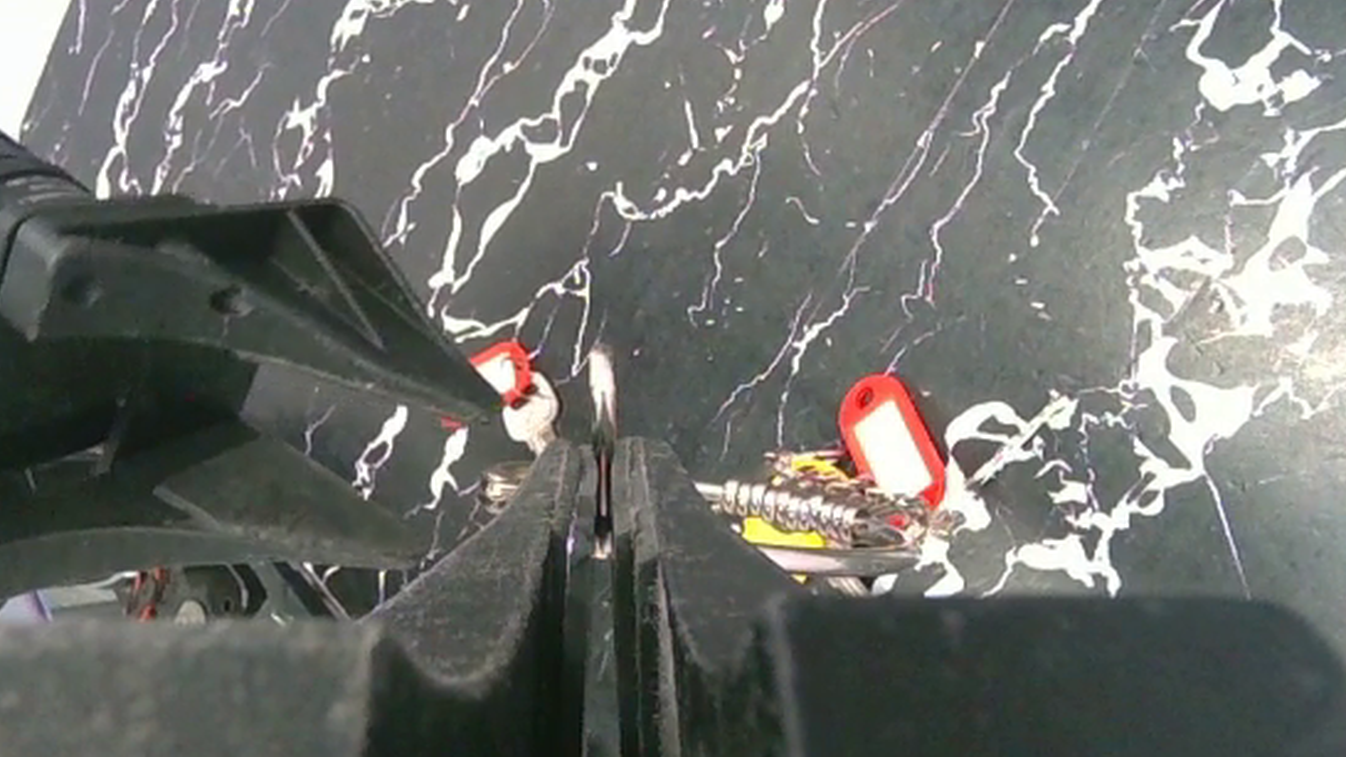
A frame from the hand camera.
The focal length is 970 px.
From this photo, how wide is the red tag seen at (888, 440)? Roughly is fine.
Around 2 cm, I'd say.
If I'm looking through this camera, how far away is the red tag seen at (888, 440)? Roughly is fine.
About 28 cm from the camera.
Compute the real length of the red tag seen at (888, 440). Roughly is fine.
4 cm.
